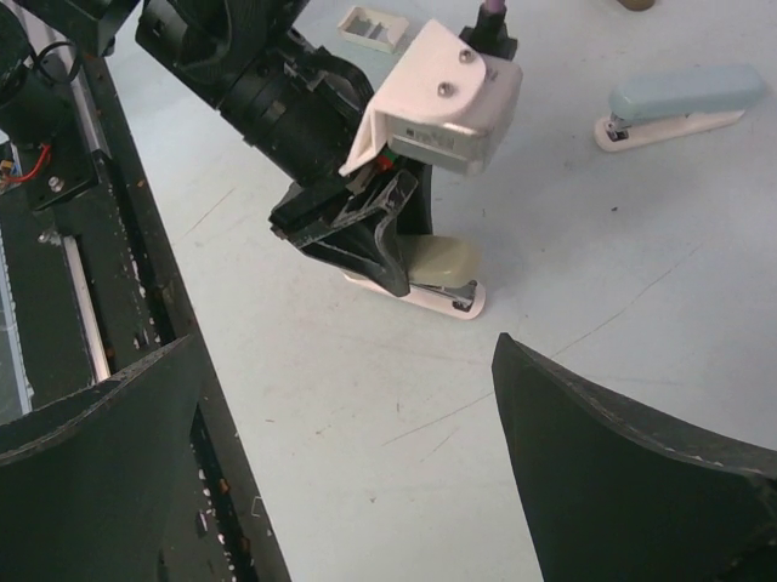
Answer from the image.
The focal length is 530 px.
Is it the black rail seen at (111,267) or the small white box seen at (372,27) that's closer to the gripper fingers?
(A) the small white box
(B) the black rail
B

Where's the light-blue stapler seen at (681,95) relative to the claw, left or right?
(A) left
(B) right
B

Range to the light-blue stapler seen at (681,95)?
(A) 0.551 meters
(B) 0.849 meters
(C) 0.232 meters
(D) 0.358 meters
D

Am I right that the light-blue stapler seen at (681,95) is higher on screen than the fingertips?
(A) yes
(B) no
A

